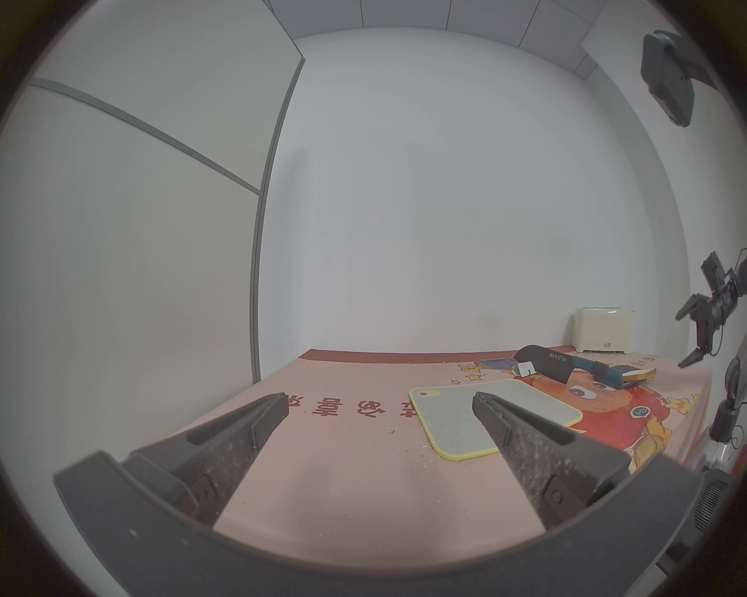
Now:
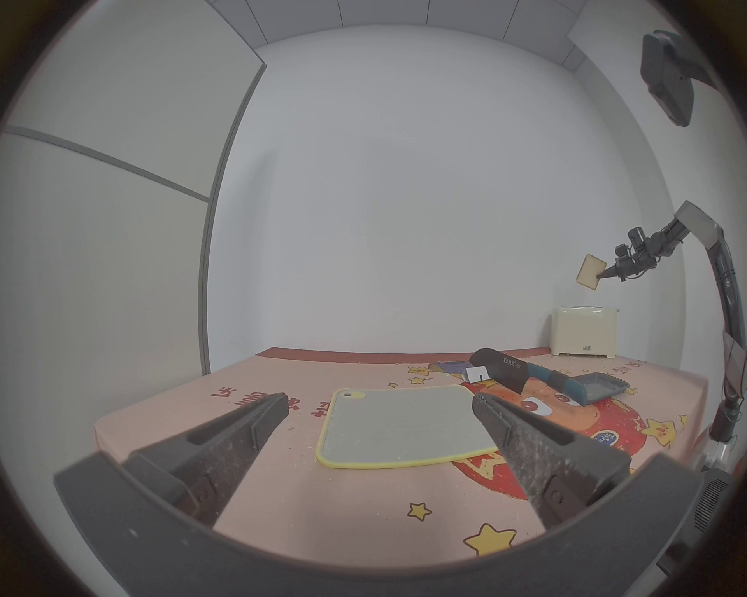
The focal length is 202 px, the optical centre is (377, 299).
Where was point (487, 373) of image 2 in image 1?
[533, 368]
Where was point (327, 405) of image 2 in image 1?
[410, 405]
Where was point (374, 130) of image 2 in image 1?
[408, 133]
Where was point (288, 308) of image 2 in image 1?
[328, 309]
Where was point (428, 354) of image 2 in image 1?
[467, 353]
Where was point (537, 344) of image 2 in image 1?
[561, 343]
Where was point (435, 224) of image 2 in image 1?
[472, 228]
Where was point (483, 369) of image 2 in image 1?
[530, 364]
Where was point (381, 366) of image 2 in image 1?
[431, 366]
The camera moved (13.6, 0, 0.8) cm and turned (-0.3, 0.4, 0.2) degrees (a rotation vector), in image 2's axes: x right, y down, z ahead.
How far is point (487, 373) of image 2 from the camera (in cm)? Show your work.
Match in image 1: (533, 368)
Lens distortion: too large to triangulate
Depth by eye ~ 40.6 cm
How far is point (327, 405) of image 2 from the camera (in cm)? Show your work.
Match in image 1: (410, 405)
Lens distortion: too large to triangulate
Depth by eye ~ 30.7 cm
